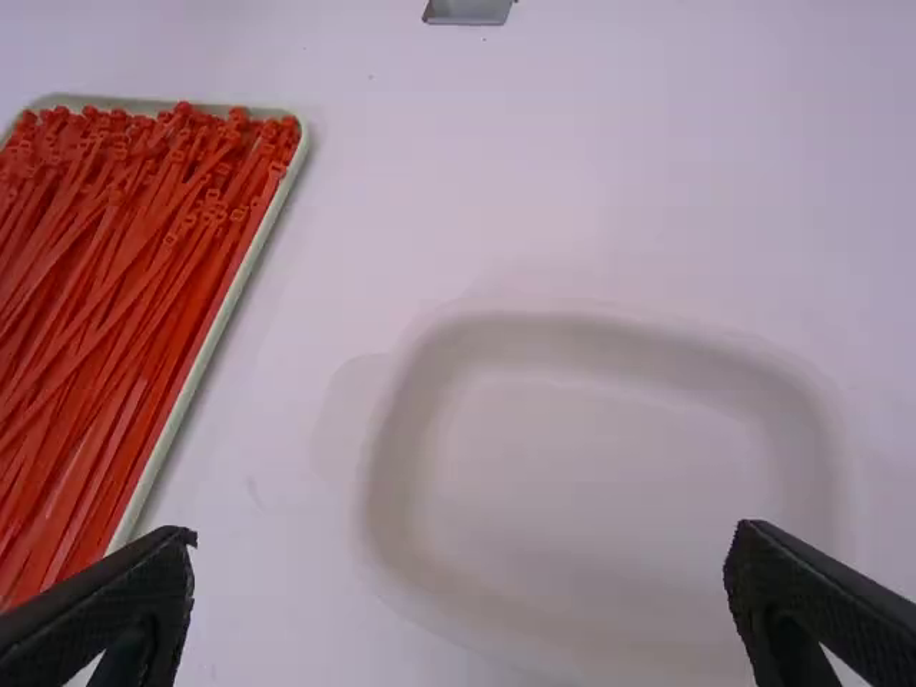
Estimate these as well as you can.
Query: Would you say the white dish @ x=601, y=473 is less than 72 mm from the gripper's fingertips? (yes/no)
Result: no
